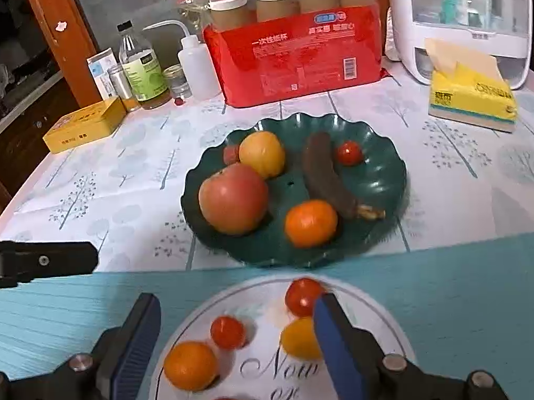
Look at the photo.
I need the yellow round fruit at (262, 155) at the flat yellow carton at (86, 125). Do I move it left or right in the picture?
left
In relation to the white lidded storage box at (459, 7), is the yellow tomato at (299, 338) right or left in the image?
left
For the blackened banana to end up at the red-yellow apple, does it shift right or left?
left
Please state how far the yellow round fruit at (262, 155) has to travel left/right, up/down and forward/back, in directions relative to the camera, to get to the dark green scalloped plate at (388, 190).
right by 5 inches, down by 2 inches, back by 2 inches
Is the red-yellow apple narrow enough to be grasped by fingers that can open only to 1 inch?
nope
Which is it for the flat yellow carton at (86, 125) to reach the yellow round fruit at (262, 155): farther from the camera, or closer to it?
closer
